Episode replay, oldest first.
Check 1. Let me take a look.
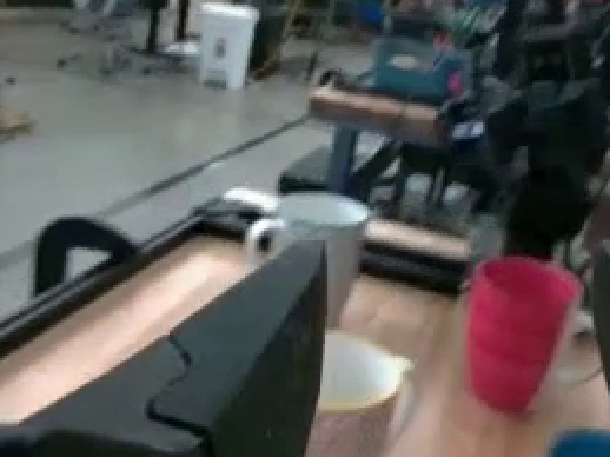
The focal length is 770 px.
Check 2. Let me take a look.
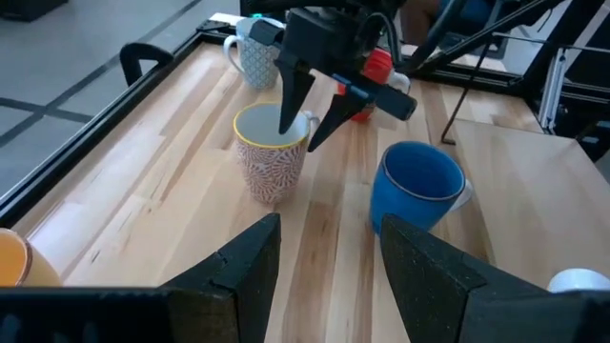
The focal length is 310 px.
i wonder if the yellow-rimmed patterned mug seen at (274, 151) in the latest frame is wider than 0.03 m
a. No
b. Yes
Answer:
b
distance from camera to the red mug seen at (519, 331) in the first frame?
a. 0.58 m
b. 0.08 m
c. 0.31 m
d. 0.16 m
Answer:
a
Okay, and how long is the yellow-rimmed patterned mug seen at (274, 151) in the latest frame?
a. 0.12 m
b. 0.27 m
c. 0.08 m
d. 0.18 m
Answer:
a
